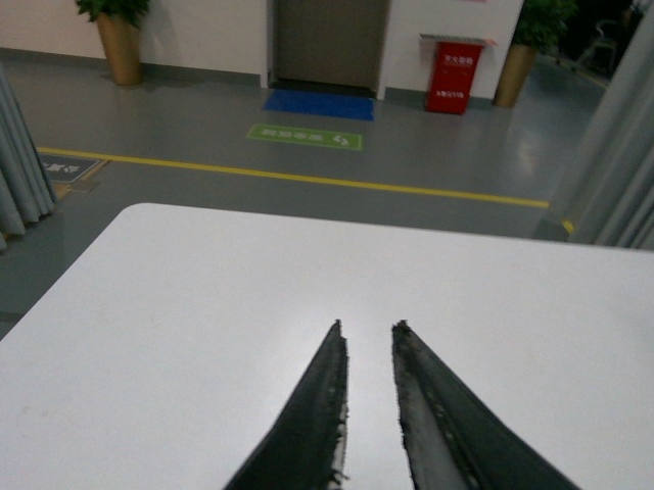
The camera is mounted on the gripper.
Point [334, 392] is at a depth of 2.9 inches.
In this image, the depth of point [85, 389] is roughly 13.3 inches.
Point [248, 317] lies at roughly 16.9 inches from the camera.
